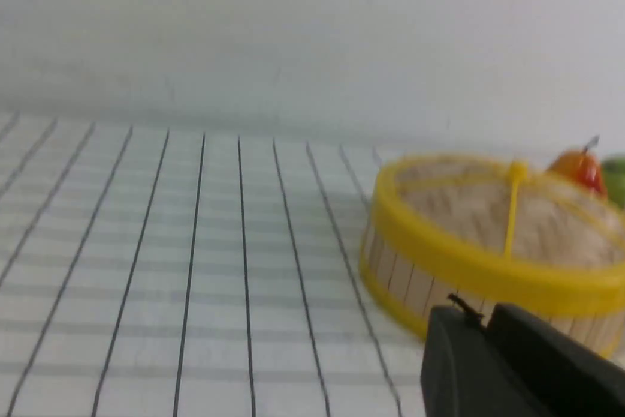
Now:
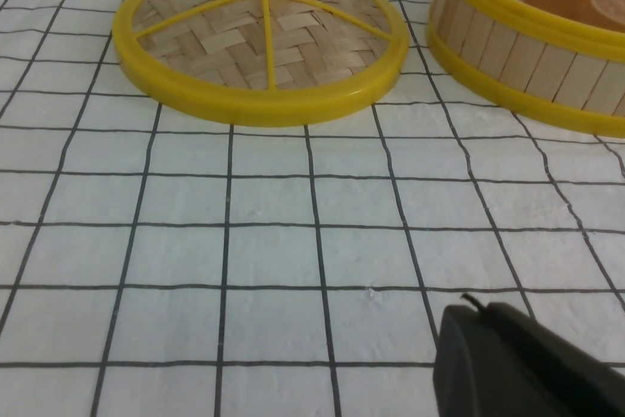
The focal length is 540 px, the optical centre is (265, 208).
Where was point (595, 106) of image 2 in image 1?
hidden
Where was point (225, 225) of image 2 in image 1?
out of view
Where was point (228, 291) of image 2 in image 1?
out of view
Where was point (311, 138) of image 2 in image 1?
[255, 356]
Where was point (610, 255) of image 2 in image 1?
out of view
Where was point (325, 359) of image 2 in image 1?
out of view
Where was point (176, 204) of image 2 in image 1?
out of view
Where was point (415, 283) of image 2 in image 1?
out of view
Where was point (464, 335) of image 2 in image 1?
on the gripper
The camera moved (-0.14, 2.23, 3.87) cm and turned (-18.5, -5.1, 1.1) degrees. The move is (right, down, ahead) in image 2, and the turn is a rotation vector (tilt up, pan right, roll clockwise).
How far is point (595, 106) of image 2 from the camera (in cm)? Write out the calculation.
In image 1: hidden, so can't triangulate
Depth by eye: about 34.4 cm
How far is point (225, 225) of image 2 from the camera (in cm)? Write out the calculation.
In image 1: out of view, so can't triangulate
Depth by eye: about 28.0 cm
